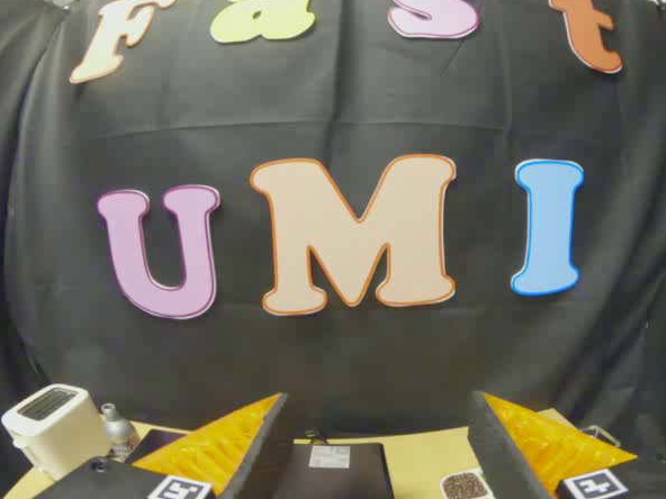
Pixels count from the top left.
From the camera, how far is the little grey bottle located at (x=116, y=429)? A rough figure will do. Answer in a sentence.
Answer: The depth of the little grey bottle located at (x=116, y=429) is 51 centimetres.
What depth would a depth sensor at the camera report for the point at (x=522, y=211)? A rough figure will do. Answer in a sentence.
Answer: By my estimate, the point at (x=522, y=211) is 64 centimetres from the camera.
what is distance of the point at (x=617, y=418) to the camera
A rough figure will do. Answer in a sentence.
Answer: Relative to the camera, the point at (x=617, y=418) sits at a depth of 71 centimetres.
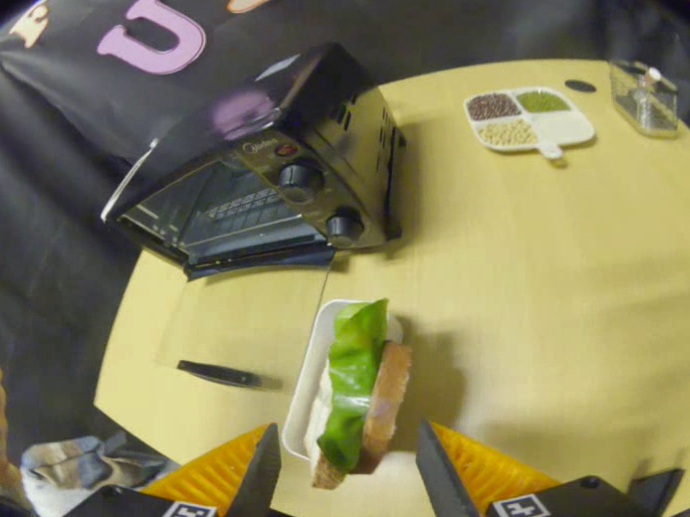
From the camera, how far is the yellow table located at (x=580, y=288)? A rough figure will do. Answer in a sentence.
Answer: The depth of the yellow table located at (x=580, y=288) is 22 centimetres.
What depth would a depth sensor at the camera report for the black toaster oven located at (x=276, y=174)? A rough figure will do. Answer in a sentence.
Answer: By my estimate, the black toaster oven located at (x=276, y=174) is 24 centimetres from the camera.
what is distance of the point at (x=232, y=196) to the camera
A rough figure will do. Answer in a sentence.
Answer: Relative to the camera, the point at (x=232, y=196) sits at a depth of 49 centimetres.
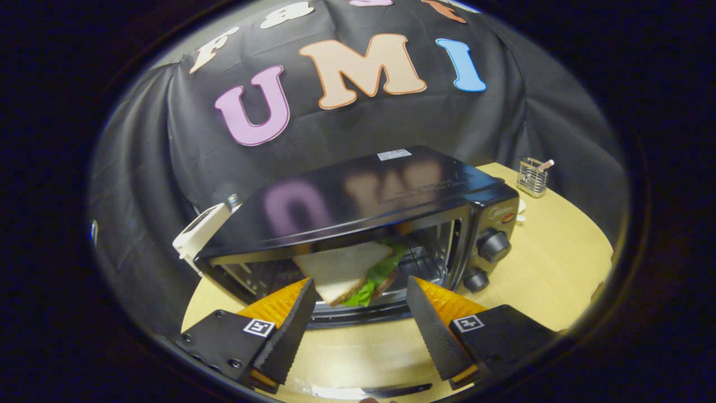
From the camera, how far is the point at (x=378, y=88)? A rough figure will do. Tell me briefly.
Answer: The depth of the point at (x=378, y=88) is 45 centimetres.
What depth would a depth sensor at the camera report for the point at (x=480, y=225)? A rough figure will do. Answer in a sentence.
Answer: By my estimate, the point at (x=480, y=225) is 12 centimetres from the camera.
what is distance of the black toaster oven located at (x=363, y=196) to the camera
A rough figure will do. Answer in a sentence.
Answer: Relative to the camera, the black toaster oven located at (x=363, y=196) sits at a depth of 16 centimetres.
